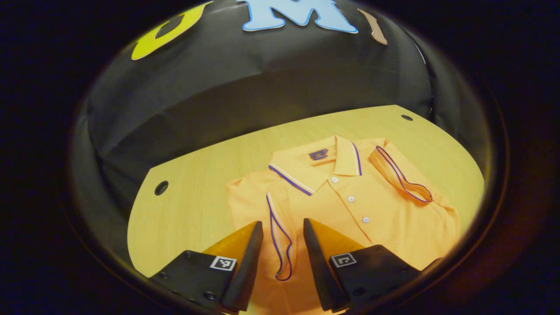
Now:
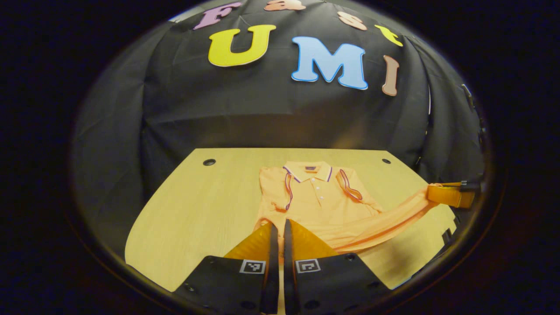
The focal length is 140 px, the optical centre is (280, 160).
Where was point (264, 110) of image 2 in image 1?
[212, 82]
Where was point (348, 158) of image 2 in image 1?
[363, 121]
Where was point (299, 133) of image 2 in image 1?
[278, 101]
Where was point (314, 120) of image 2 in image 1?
[297, 77]
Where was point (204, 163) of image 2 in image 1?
[156, 192]
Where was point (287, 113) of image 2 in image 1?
[249, 75]
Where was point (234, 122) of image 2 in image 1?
[177, 115]
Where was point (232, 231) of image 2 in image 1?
out of view
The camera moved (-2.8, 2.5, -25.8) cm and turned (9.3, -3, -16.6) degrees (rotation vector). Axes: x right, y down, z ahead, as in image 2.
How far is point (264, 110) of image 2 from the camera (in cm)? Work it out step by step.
Same point in image 1: (212, 82)
Lens distortion: too large to triangulate
Depth: about 60.7 cm
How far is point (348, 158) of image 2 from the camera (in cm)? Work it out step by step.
Same point in image 1: (363, 121)
Lens distortion: too large to triangulate
Depth: about 62.7 cm
